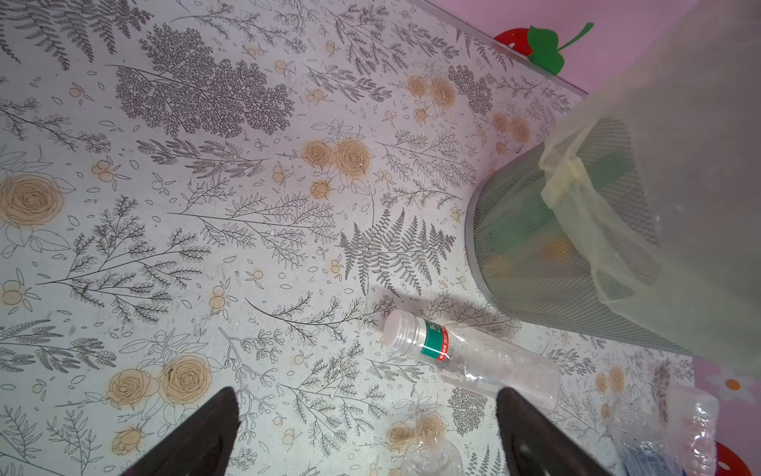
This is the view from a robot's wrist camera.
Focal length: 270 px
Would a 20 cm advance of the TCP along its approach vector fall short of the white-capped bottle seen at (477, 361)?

nope

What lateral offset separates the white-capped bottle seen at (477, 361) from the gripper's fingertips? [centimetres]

10.6 cm right

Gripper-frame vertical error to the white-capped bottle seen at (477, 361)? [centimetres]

12.9 cm down

